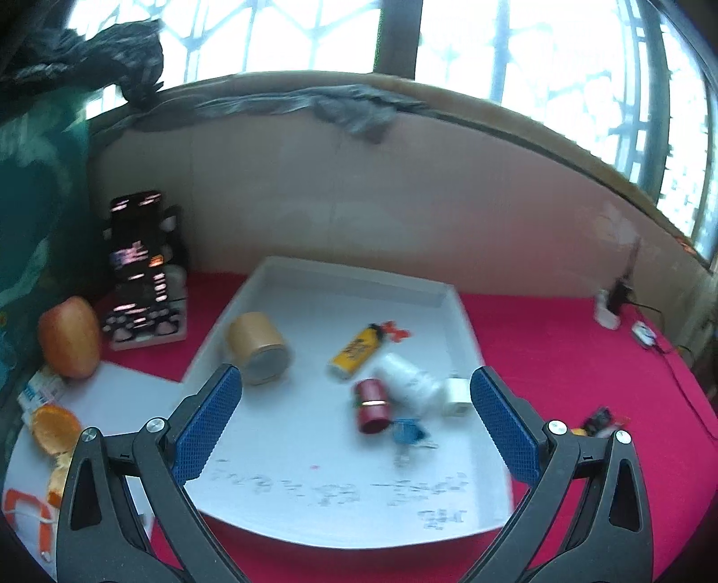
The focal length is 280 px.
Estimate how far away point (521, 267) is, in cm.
40.5
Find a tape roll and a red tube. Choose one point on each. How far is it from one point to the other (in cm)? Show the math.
Tape roll: pixel (260, 351), depth ≈ 21.2 cm
Red tube: pixel (370, 393), depth ≈ 21.3 cm
Difference in the image plane ≈ 9.5 cm
Depth difference = 21.3 − 21.2 = 0.1 cm
Straight-line distance = √(difference in the image plane² + depth difference²) = √(9.5² + 0.1²) = 9.5 cm
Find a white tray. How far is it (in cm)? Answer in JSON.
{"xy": [290, 470], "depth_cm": 17.2}
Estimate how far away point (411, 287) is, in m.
0.357
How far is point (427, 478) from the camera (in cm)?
17.7
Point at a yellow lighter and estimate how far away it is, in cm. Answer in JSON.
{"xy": [367, 341], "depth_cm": 28.3}
